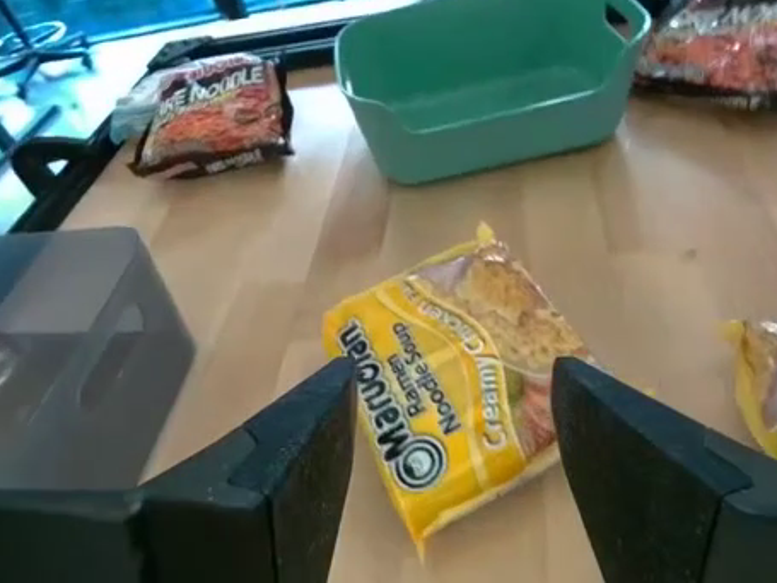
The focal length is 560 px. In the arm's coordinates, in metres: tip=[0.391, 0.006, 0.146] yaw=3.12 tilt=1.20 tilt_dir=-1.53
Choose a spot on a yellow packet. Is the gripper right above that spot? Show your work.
Yellow packet: pixel (456, 378)
Where the gripper would land: below the picture
Error right in the picture ≈ -0.004 m
Error up in the picture ≈ 0.088 m
Picture right, in the arm's axes = (cos(yaw), sin(yaw)) = (cos(3.12), sin(3.12)) = (-1.000, 0.022)
Picture up, in the arm's axes = (-sin(yaw), cos(yaw)) = (-0.022, -1.000)
Move = error right × picture right + error up × picture up = -0.004 × (-1.000, 0.022) + 0.088 × (-0.022, -1.000) = (0.002, -0.088) m
Goal = tip + move = (0.391, 0.006) + (0.002, -0.088) = (0.393, -0.082) m
Distance to move = √(0.002² + (-0.088)²) = 0.088 m
Lined up (within 0.02 m)? 0.088 ≥ 0.02, so no
